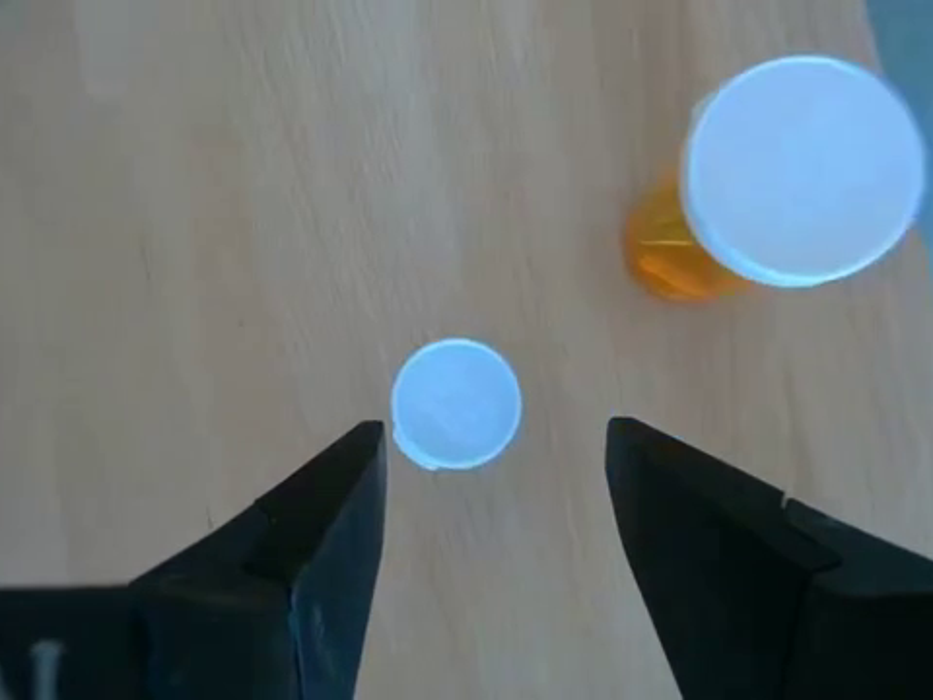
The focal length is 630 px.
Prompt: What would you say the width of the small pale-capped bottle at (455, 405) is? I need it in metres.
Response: Probably around 0.025 metres.

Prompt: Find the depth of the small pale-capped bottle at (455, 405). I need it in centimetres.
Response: It's 12.1 centimetres away.

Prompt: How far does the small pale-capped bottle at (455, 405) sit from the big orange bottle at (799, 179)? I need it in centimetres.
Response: They're about 7.7 centimetres apart.

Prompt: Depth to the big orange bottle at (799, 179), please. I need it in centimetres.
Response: About 11.5 centimetres.

